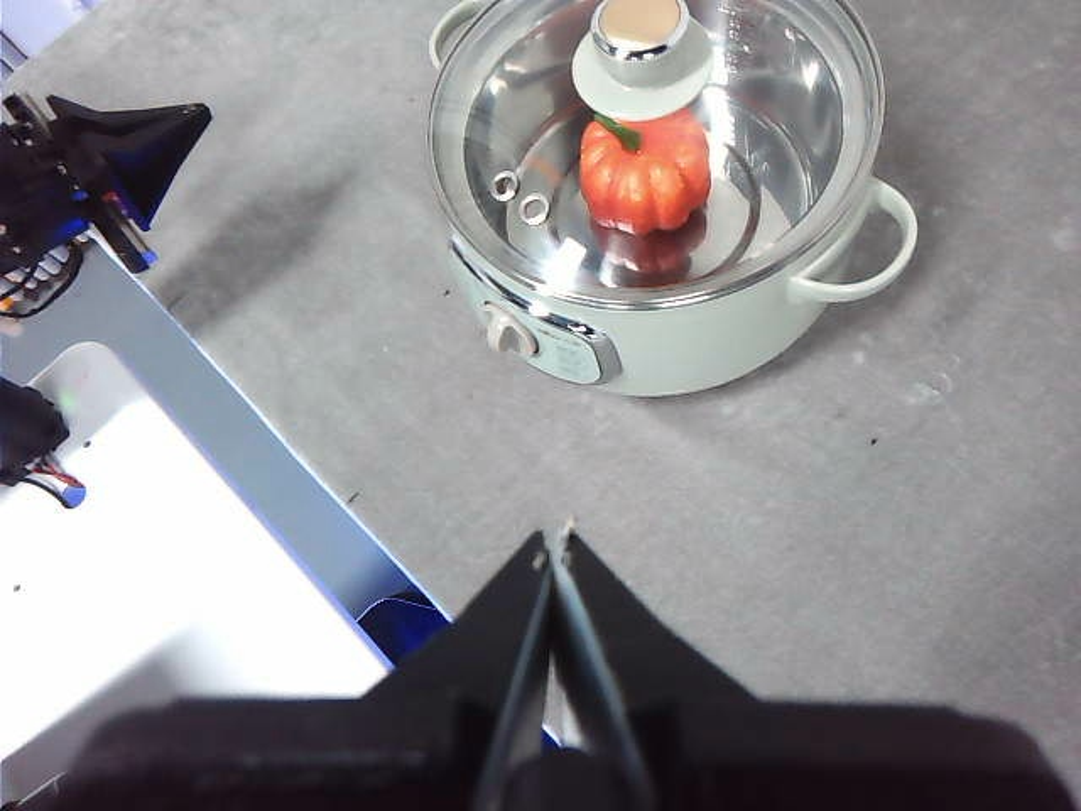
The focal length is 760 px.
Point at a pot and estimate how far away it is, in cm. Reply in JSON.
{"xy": [710, 338], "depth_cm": 40.0}
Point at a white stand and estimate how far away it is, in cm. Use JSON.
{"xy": [135, 558], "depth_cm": 53.6}
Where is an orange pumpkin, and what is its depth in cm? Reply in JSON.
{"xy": [647, 173], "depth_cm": 42.1}
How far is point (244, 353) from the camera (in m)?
0.550
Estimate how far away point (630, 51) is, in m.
0.354
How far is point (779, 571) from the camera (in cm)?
44.3
